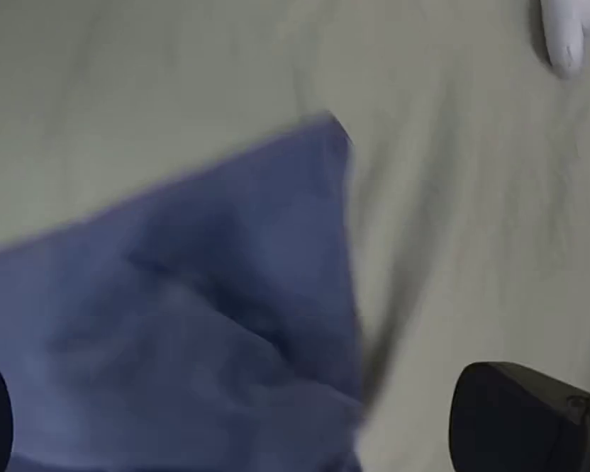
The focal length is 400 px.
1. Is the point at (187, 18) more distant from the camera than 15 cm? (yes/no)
yes
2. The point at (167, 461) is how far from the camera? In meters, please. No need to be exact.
0.18 m
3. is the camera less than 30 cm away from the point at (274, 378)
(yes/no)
yes
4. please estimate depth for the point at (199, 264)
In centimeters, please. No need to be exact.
23 cm
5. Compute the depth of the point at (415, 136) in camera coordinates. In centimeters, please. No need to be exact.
25 cm
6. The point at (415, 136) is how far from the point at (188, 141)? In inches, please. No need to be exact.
6 in
